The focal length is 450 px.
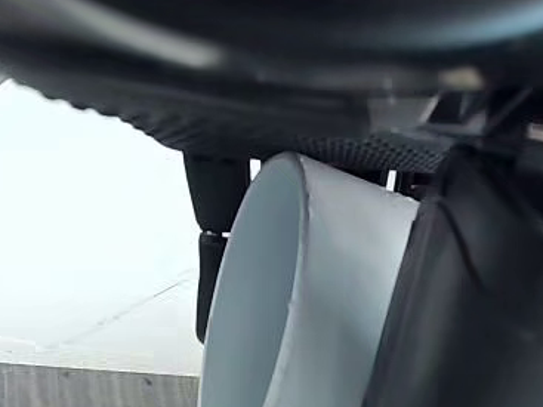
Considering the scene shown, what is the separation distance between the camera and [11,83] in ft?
1.22

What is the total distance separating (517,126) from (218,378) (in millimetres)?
120

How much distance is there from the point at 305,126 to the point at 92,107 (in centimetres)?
3.1

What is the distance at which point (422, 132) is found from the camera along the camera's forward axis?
2.38 inches

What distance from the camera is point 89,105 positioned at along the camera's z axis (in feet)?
0.24

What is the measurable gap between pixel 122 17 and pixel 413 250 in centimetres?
4.4

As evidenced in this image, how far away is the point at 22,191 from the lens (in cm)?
45.6

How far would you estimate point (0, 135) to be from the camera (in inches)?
16.02

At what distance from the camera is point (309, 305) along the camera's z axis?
0.263 ft

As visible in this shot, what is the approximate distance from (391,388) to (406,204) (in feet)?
0.17

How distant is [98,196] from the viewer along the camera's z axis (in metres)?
0.48

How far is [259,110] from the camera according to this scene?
0.06 m

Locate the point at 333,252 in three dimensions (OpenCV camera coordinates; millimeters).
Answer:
(12, 9, 86)

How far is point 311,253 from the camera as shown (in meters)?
0.08

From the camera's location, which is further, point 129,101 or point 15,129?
point 15,129

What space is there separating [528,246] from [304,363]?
0.05 metres

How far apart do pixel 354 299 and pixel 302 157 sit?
39 mm

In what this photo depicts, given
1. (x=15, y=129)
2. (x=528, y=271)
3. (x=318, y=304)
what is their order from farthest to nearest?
(x=15, y=129) > (x=318, y=304) > (x=528, y=271)

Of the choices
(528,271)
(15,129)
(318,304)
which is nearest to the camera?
(528,271)

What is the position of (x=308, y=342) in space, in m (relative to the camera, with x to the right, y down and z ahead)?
(0.006, 0.025, 0.078)

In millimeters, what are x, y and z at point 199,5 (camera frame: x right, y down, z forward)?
(-7, -19, 50)

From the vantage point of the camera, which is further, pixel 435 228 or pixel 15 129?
pixel 15 129

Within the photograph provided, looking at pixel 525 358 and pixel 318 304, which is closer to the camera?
pixel 525 358
